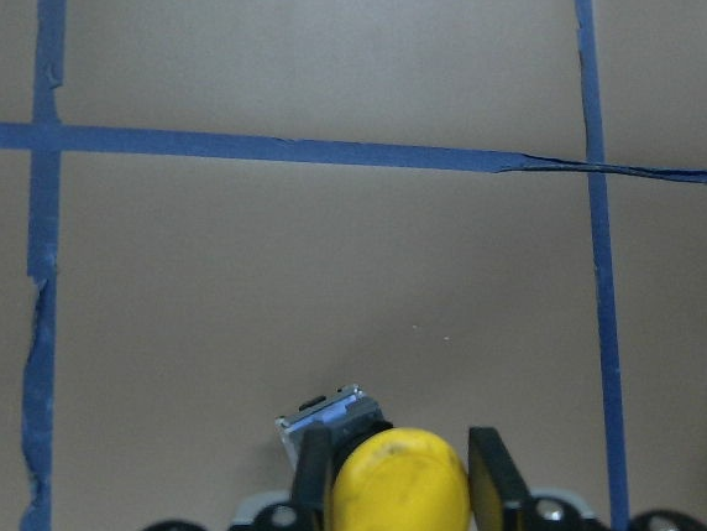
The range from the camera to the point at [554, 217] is 264 mm.
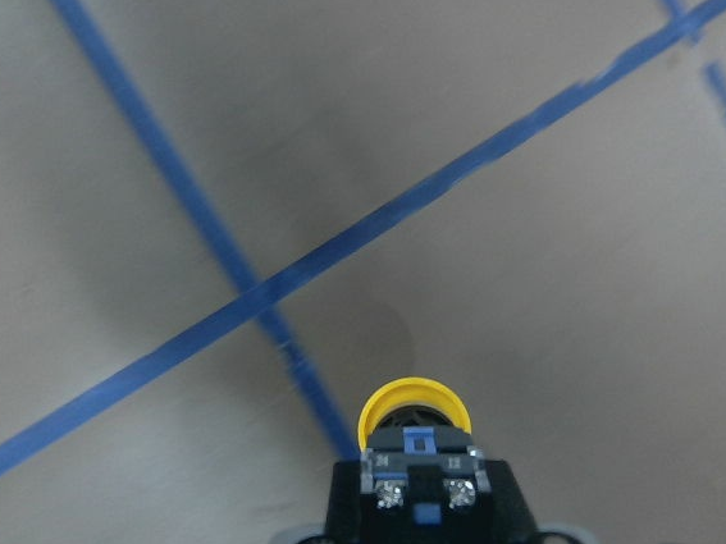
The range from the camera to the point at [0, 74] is 234 mm.
